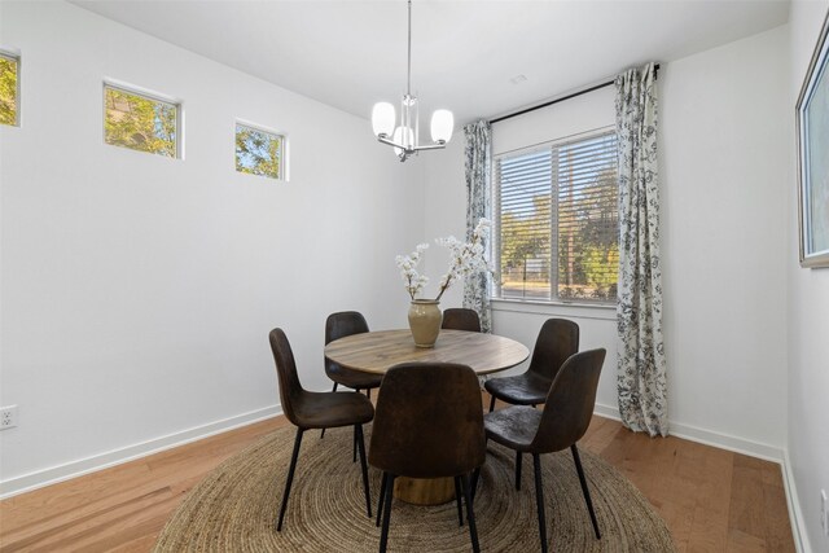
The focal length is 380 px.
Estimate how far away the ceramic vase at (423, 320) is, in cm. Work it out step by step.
Edge pixels: (425, 299), (425, 348)
Physical span ~ 28.4 cm
Span in the image = 348 - 299 = 49 px
Distance = focal length * physical span / span in the image = 380 * 28.4 / 49 = 220.2 cm
